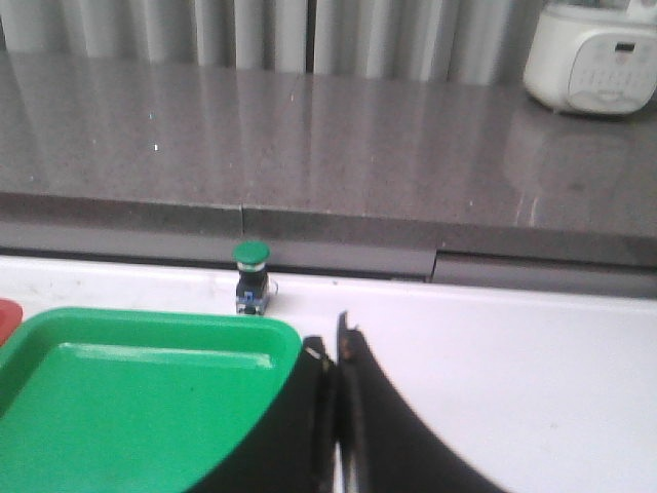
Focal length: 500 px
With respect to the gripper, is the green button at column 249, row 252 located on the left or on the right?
left
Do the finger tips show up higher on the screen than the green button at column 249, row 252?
no
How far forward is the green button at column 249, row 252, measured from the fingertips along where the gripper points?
38.1 centimeters
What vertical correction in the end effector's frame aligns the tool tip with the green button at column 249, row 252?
down: 12.8 centimeters
